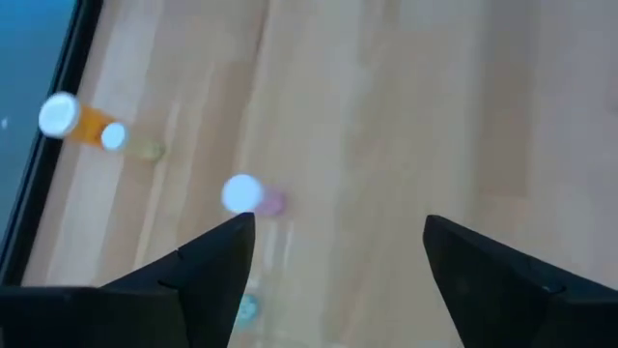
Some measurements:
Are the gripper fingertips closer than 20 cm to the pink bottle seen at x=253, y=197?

yes

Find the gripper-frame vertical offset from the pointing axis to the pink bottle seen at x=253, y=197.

2.9 cm down

